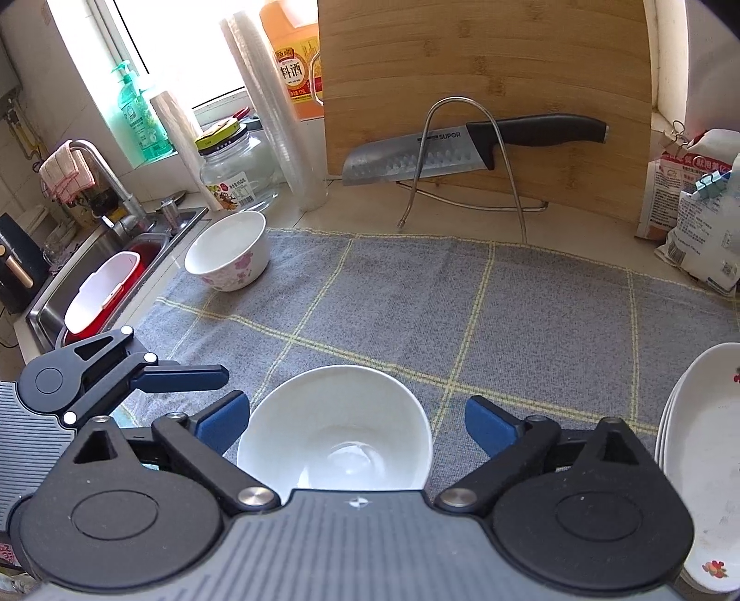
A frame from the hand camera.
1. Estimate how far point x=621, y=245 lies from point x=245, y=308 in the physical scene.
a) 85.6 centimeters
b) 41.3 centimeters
b
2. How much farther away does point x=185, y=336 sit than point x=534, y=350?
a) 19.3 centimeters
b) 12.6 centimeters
b
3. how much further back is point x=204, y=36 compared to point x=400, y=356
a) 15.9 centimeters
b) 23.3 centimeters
b
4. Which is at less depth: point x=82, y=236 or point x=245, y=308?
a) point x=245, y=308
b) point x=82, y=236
a
